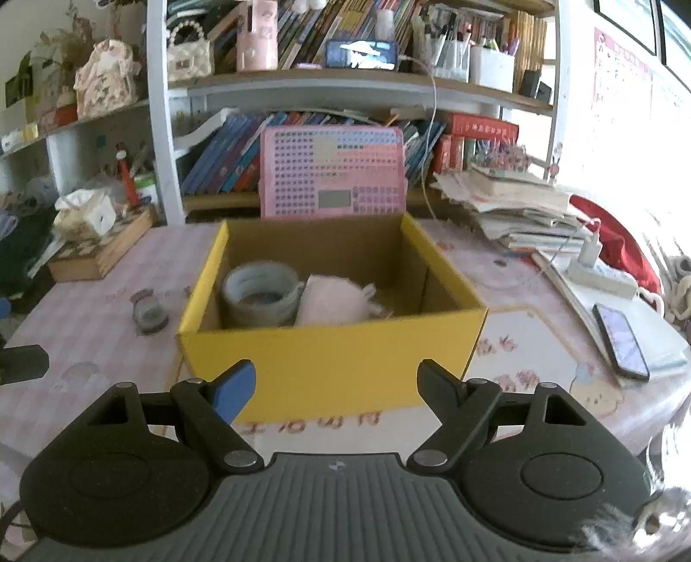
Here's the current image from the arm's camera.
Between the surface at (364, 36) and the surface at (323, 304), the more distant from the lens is the surface at (364, 36).
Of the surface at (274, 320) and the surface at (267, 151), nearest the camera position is the surface at (274, 320).
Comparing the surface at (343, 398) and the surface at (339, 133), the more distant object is the surface at (339, 133).
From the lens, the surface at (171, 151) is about 602 mm away.
